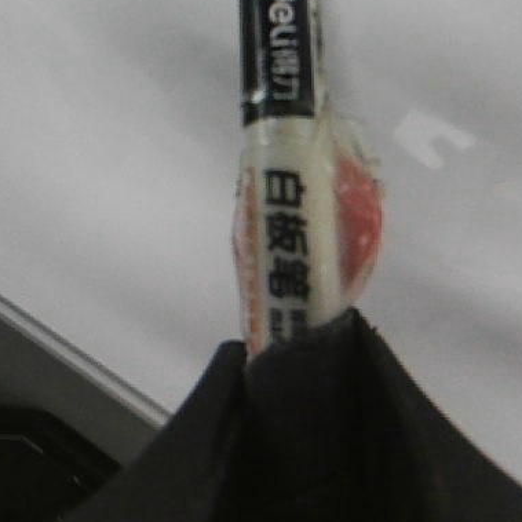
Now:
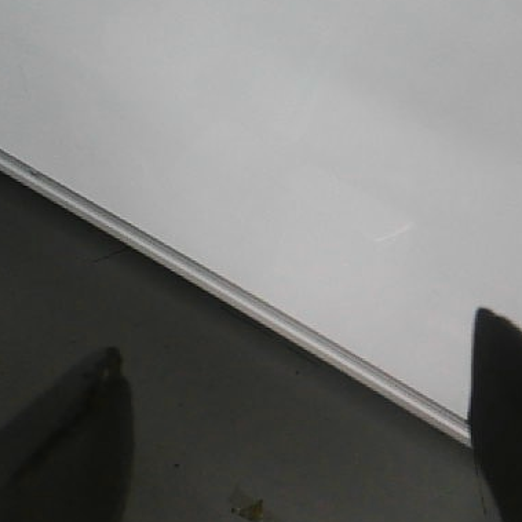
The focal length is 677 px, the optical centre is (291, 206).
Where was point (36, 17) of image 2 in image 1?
out of view
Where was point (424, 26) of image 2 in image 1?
out of view
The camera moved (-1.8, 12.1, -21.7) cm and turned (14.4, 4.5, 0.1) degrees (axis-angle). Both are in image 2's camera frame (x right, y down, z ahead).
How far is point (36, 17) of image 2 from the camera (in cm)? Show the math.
Match in image 1: out of view, so can't triangulate
Depth by eye: about 46.4 cm
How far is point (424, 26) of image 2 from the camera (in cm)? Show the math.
Match in image 1: out of view, so can't triangulate
Depth by eye: about 36.0 cm
